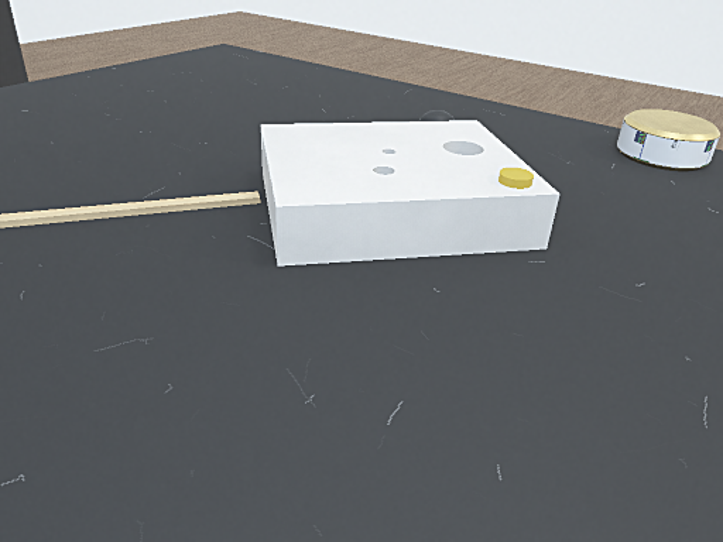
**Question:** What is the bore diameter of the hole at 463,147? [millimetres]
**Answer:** 32 millimetres

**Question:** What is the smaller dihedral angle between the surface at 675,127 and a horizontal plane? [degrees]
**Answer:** 1 deg

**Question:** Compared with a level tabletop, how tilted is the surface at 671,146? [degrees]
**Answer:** 89 deg

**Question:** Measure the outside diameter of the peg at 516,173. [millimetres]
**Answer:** 23 millimetres

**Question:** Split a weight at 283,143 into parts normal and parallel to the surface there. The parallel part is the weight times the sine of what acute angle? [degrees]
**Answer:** 0 deg

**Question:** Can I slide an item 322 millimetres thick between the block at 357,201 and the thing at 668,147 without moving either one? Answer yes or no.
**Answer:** no

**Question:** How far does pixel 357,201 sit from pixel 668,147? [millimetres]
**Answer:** 338 millimetres

